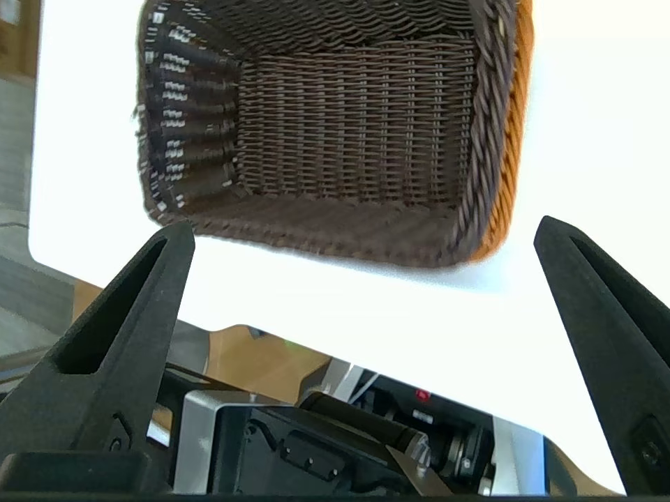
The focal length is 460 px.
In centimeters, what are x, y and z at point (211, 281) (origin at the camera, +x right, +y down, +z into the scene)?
(-13.2, 3.2, 47.0)

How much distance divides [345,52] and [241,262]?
9.07 inches

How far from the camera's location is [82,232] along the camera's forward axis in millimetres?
539

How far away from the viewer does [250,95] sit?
1.537ft

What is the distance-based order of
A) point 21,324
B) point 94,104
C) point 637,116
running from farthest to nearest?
point 21,324
point 94,104
point 637,116

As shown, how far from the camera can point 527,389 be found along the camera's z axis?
39.0 cm

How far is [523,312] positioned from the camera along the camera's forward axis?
0.392m

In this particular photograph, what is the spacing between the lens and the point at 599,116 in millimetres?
378

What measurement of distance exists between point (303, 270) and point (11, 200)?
1.613m

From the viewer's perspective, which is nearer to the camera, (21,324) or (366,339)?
(366,339)

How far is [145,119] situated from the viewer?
402mm

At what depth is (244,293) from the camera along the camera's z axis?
46.2 centimetres

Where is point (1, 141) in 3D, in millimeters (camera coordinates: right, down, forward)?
(-1256, -423, 1522)

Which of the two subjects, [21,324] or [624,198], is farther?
[21,324]

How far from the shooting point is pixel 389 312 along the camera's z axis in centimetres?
42.3

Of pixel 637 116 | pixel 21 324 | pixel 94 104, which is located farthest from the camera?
pixel 21 324

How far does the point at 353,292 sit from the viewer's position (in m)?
0.433

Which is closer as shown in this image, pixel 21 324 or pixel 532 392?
pixel 532 392

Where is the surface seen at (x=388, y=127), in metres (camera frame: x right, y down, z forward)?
(0.049, -0.115, 0.430)

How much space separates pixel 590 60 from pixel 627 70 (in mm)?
28

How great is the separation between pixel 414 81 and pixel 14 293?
5.724 feet

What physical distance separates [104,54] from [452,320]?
0.499 metres

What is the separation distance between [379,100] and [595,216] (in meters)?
0.211
